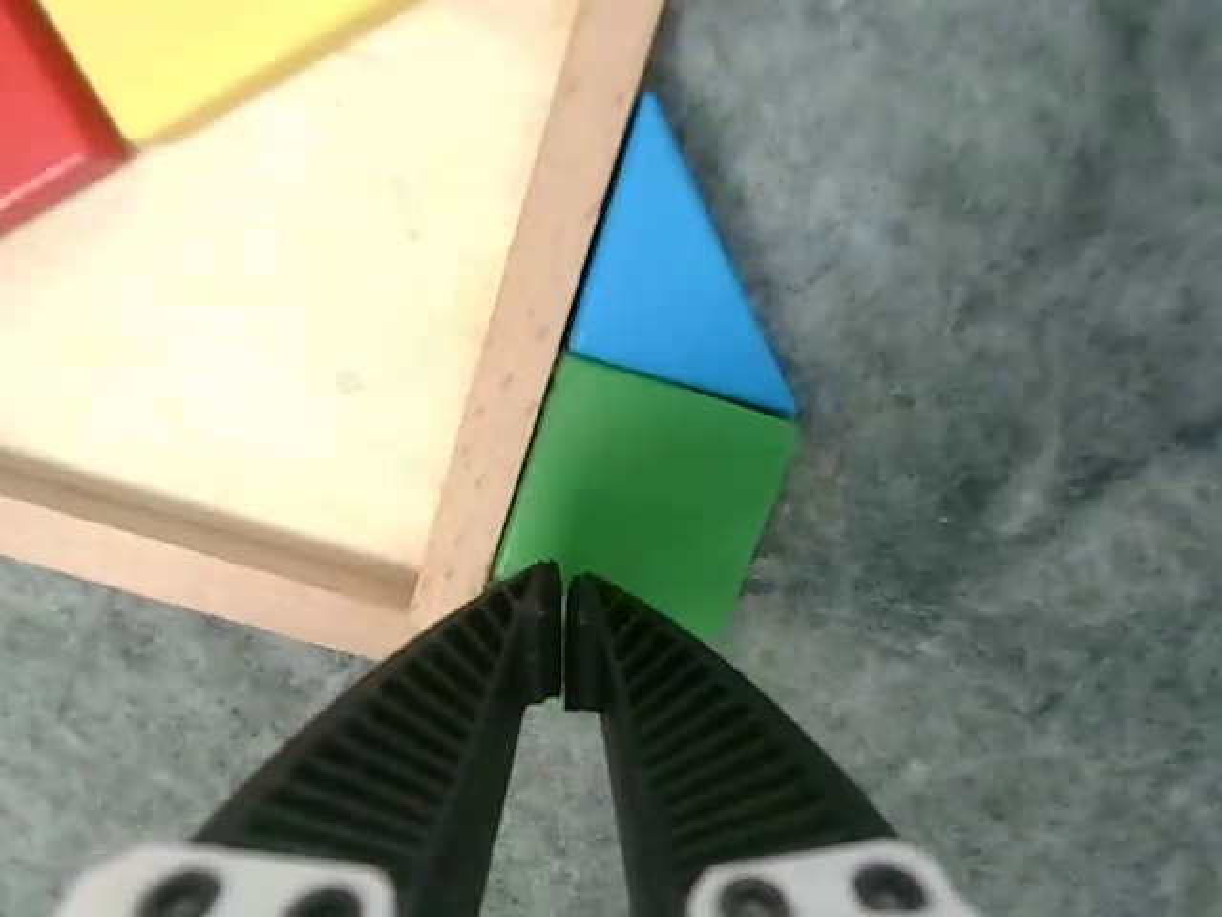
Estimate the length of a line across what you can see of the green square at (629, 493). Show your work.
Real size: about 3.6 cm
Endpoints: (527, 460), (759, 536)
Size in the image = sqrt((759 - 527)^2 + (536 - 460)^2) = 244 px
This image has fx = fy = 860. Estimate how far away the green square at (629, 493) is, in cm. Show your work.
Distance = focal length * real size / size in the image = 860 * 3.6 / 244 = 12.7 cm
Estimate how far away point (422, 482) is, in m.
0.13
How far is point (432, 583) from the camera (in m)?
0.13
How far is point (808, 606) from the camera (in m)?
0.14
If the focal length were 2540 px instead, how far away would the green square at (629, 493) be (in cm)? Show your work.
Distance = focal length * real size / size in the image = 2540 * 3.6 / 244 = 37.5 cm
